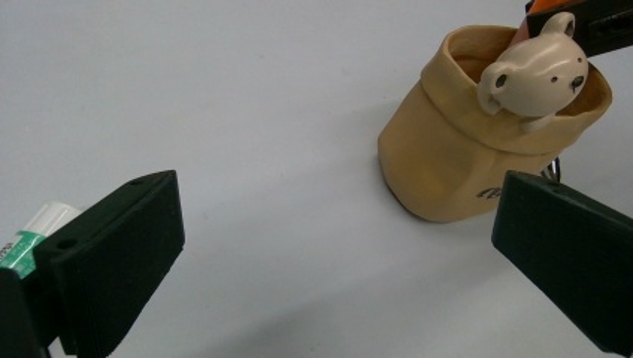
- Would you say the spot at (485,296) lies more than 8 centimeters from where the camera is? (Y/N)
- Y.
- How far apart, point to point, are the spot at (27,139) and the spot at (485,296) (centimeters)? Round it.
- Approximately 25 centimeters.
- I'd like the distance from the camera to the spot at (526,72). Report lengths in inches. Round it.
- Approximately 4 inches.
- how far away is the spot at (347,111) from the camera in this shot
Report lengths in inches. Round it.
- Approximately 9 inches.
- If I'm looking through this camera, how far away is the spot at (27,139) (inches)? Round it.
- Approximately 7 inches.
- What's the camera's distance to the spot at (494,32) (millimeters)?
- Approximately 159 millimeters.
